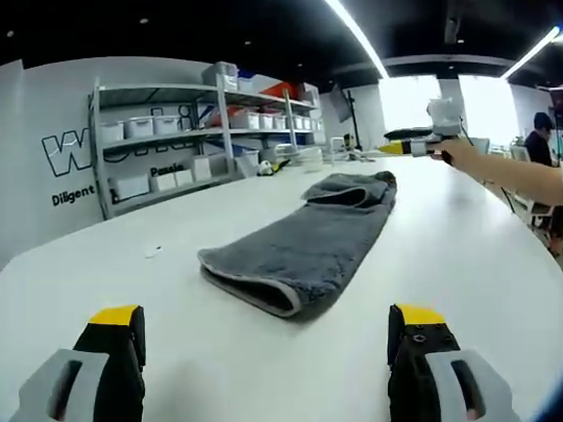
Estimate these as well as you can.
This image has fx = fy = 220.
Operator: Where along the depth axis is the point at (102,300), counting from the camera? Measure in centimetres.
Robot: 18.1 centimetres
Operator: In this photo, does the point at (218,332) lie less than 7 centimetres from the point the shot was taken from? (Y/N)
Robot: N
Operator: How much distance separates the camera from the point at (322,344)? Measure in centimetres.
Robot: 12.8 centimetres
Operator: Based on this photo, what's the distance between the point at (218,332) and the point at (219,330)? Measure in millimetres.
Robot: 3 millimetres
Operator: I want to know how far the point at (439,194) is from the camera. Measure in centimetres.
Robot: 43.9 centimetres
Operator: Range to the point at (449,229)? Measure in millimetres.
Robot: 256 millimetres
